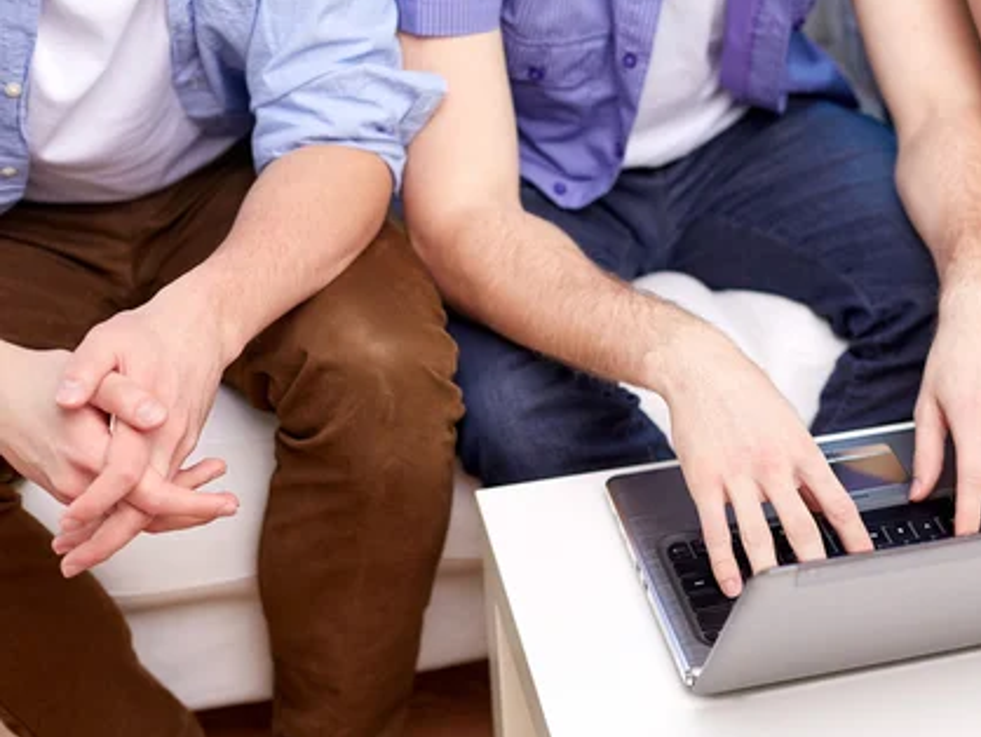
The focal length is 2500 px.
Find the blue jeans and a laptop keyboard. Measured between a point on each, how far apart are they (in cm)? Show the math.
Blue jeans: pixel (724, 238), depth ≈ 219.9 cm
Laptop keyboard: pixel (876, 522), depth ≈ 176.1 cm
Offset in the image plane ≈ 24.1 cm
Depth offset = 219.9 - 176.1 = 43.8 cm
Total distance = sqrt(offset in the image plane^2 + depth offset^2) = sqrt(24.1^2 + 43.8^2) = 50.0 cm
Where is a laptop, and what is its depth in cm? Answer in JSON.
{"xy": [918, 569], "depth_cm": 156.2}
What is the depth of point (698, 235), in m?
2.213
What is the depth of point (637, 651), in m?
1.676
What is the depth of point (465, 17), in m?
2.006
